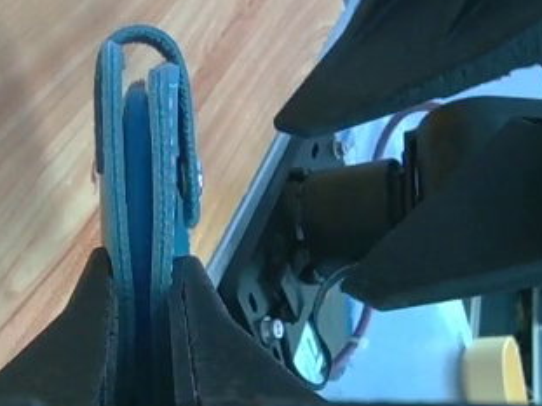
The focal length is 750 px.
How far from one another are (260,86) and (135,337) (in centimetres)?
35.0

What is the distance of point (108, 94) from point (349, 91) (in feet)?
0.20

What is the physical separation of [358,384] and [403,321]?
0.13 metres

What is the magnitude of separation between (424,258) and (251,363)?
0.395 ft

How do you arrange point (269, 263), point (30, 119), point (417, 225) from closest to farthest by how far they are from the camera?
1. point (417, 225)
2. point (30, 119)
3. point (269, 263)

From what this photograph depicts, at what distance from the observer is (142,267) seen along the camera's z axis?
12.2 centimetres

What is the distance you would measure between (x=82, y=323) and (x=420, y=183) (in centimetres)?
31.1

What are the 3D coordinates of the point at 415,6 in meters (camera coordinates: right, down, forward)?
(0.031, -0.044, 0.172)

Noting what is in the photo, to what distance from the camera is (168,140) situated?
4.69 inches

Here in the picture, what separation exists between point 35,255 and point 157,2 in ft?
0.50

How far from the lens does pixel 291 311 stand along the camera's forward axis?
41.7 cm

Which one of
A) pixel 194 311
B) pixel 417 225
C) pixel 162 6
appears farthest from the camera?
pixel 162 6

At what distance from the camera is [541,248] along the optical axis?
194 millimetres

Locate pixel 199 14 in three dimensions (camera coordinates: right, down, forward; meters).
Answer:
(-0.038, -0.098, 0.386)

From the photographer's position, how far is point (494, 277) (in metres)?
0.20

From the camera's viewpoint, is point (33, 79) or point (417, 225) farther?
point (33, 79)

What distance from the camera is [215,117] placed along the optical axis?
388 millimetres

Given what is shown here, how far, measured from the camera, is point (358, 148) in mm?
562

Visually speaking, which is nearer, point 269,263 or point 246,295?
point 246,295

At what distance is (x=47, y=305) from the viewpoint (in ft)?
0.82

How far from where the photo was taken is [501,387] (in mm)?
791

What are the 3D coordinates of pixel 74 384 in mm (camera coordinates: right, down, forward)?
(-21, 19, 79)

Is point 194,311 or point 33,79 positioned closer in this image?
point 194,311
